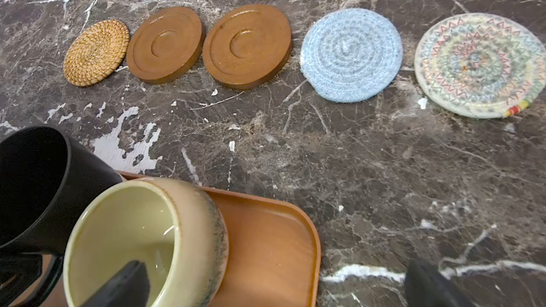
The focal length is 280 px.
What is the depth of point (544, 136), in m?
0.227
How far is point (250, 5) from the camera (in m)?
0.354
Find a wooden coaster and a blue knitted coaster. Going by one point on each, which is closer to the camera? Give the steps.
Wooden coaster: at (247, 44), depth ≈ 33.5 cm
Blue knitted coaster: at (350, 59), depth ≈ 29.2 cm
Compare the depths: 29.2 < 33.5
Closer: blue knitted coaster
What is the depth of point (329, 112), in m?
0.281
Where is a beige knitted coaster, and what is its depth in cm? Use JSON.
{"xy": [97, 51], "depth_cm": 40.2}
